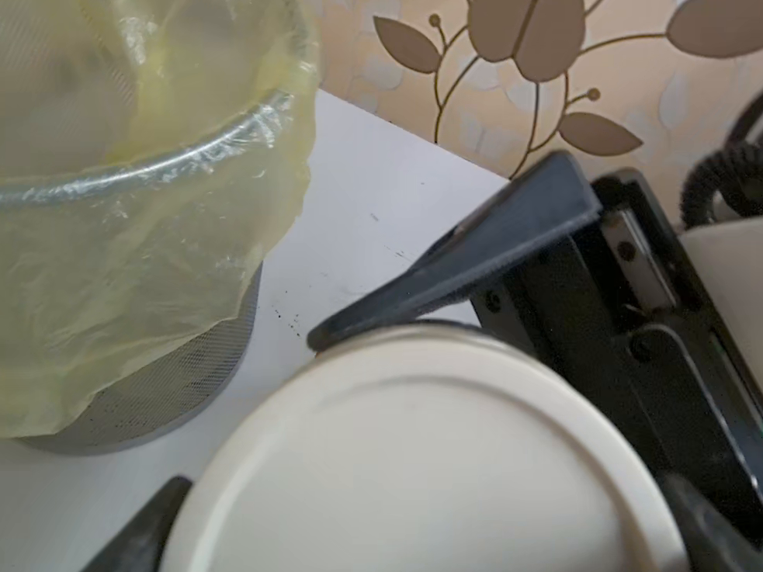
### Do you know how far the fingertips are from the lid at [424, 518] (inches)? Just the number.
0.6

